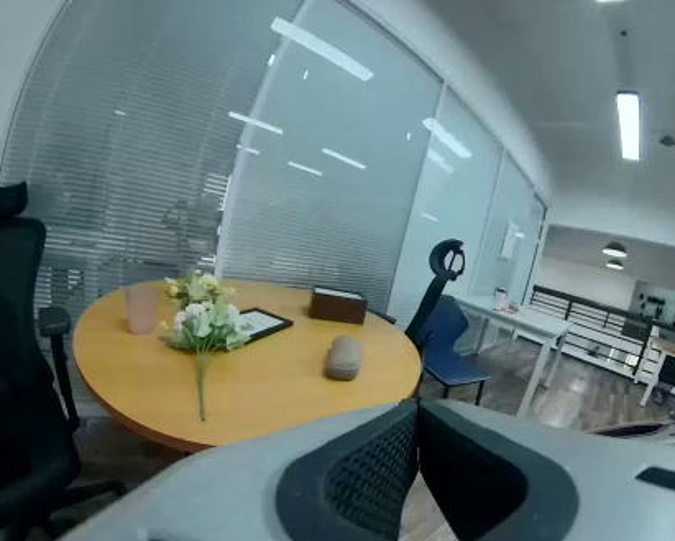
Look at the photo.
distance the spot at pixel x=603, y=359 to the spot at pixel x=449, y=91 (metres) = 4.14
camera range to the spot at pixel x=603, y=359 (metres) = 2.18
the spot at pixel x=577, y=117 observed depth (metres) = 1.67
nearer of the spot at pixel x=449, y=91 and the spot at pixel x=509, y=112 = spot at pixel x=449, y=91
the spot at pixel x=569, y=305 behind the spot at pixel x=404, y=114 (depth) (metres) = 1.37
